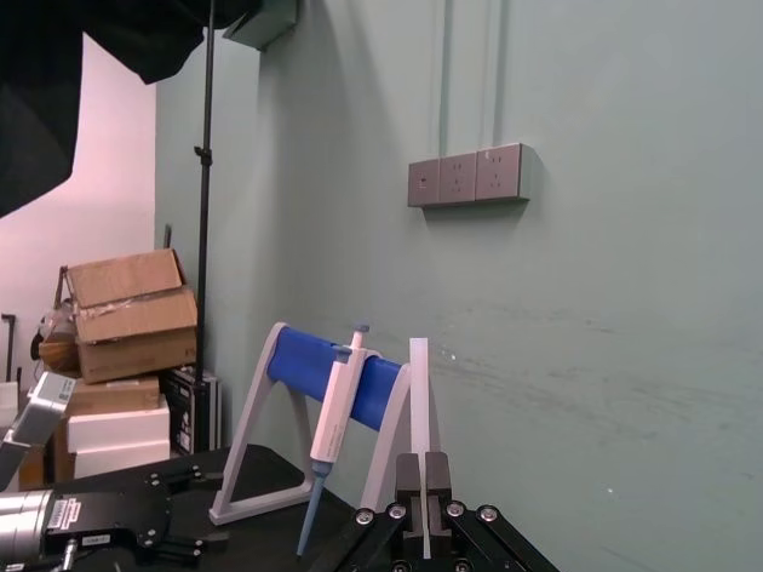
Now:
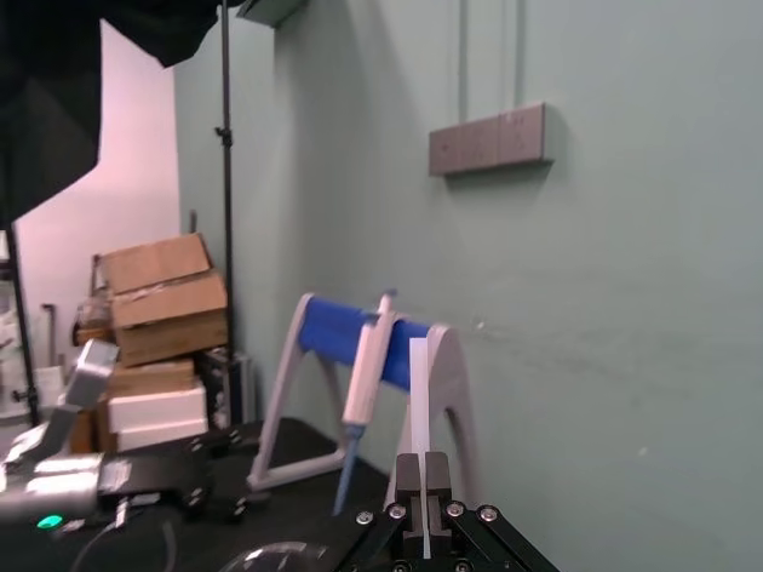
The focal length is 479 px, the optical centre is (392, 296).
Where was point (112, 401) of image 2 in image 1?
[71, 420]
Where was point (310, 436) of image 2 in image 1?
[277, 466]
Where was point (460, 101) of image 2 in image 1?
[441, 135]
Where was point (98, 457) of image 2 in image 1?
[46, 495]
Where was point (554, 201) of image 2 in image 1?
[528, 239]
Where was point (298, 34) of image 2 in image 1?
[284, 57]
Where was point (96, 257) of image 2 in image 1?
[63, 269]
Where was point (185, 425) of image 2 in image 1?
[148, 447]
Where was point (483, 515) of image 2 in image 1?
on the gripper
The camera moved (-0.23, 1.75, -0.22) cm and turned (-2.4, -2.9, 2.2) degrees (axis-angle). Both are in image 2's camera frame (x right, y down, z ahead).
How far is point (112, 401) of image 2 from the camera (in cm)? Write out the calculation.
Match in image 1: (71, 420)
Lens distortion: small
Without the rotation = (71, 420) rotated by (2.4, 2.9, -2.2) degrees = (112, 407)
Shift in y = 407 − 401 = 6 px, too small to triangulate
Depth ≈ 160.3 cm
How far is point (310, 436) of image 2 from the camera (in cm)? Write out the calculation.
Match in image 1: (277, 466)
Lens distortion: small
Without the rotation = (277, 466) rotated by (2.4, 2.9, -2.2) degrees = (310, 446)
Shift in y = 446 − 436 = 10 px
Pixels from centre = 446 − 296 = 150 px
Depth = (focal length × move down − pixels from centre × move ahead) ÷ shift = (479 × 1.75 − 150 × (-0.22)) ÷ 10 = (838.25 − (-33)) ÷ 10 = 871.25 ÷ 10 = 87.1 cm
